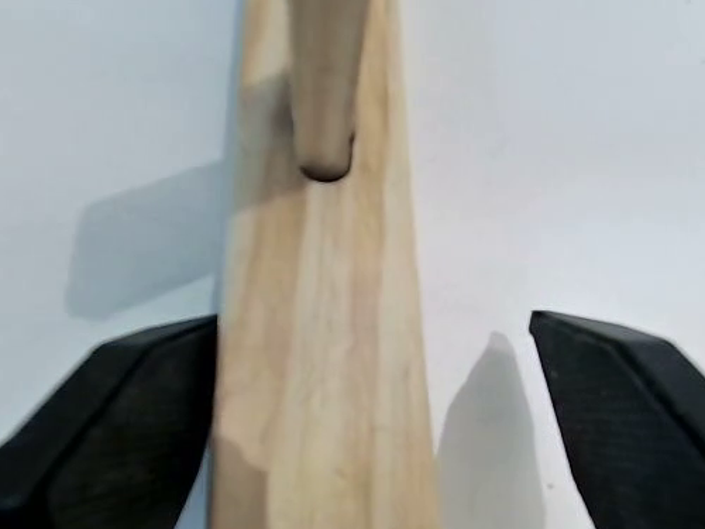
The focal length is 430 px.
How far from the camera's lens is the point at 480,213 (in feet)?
0.383

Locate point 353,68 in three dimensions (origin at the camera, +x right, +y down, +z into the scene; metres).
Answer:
(0.000, -0.028, 0.065)

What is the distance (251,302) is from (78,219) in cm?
5.7

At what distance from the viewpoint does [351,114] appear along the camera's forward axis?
7.9 centimetres

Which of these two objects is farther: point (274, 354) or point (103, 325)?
point (103, 325)

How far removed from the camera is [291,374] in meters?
0.075

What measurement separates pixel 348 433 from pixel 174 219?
7.1 cm

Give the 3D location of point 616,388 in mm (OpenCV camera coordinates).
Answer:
(42, 20, 65)

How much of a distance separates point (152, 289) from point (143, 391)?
0.041 m

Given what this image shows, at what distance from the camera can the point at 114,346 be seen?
0.232 ft

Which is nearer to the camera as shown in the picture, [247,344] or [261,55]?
[247,344]

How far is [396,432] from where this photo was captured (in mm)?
73

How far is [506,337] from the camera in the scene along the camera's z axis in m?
0.104

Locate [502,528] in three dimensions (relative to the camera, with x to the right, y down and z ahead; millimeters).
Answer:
(32, 57, 86)

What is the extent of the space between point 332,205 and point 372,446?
0.154 feet

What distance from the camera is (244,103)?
0.099m

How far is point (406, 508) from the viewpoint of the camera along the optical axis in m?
0.068

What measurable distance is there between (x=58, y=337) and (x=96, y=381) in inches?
1.71

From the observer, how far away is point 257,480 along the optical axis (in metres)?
0.069

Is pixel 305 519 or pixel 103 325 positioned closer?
pixel 305 519
